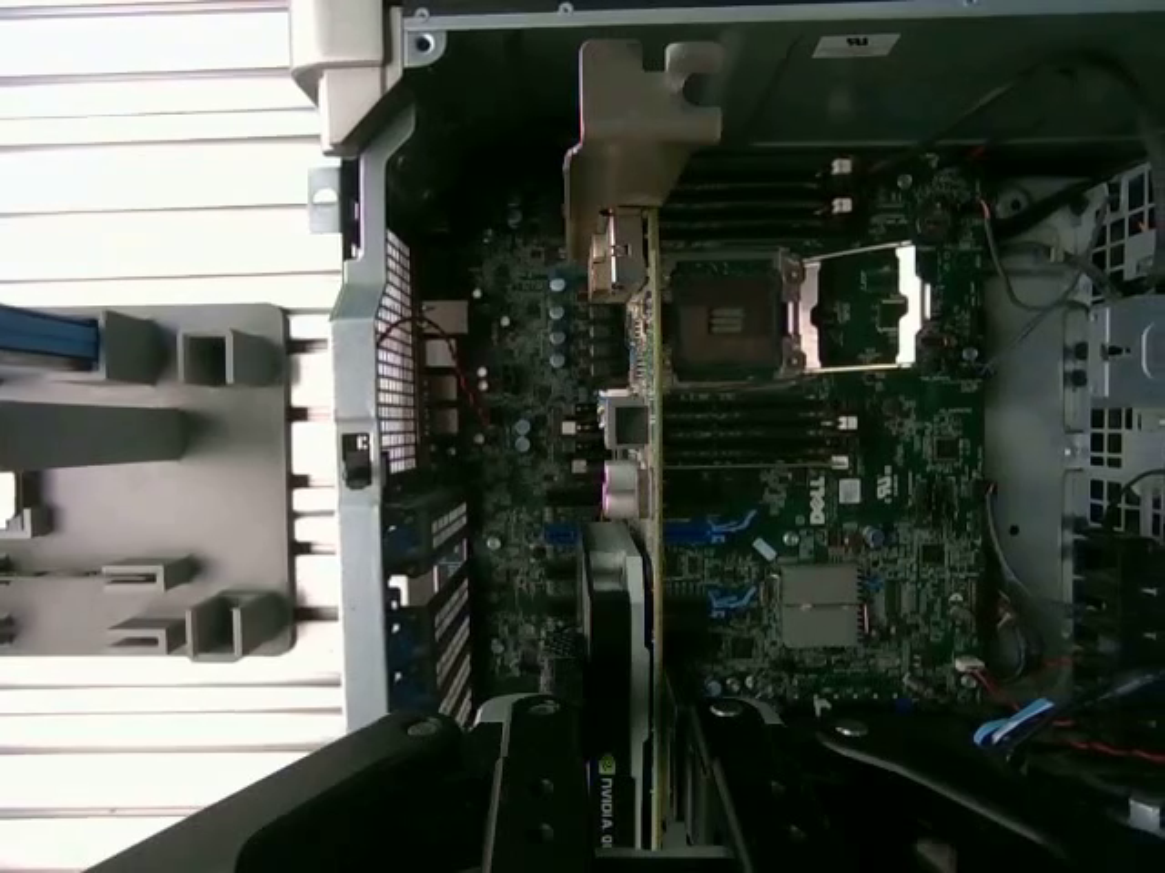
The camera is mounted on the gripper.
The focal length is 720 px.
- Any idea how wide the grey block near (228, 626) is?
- 5.3 cm or so.
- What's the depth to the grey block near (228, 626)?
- It's roughly 39.9 cm from the lens.
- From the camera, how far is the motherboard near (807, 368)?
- Its depth is about 38.5 cm.
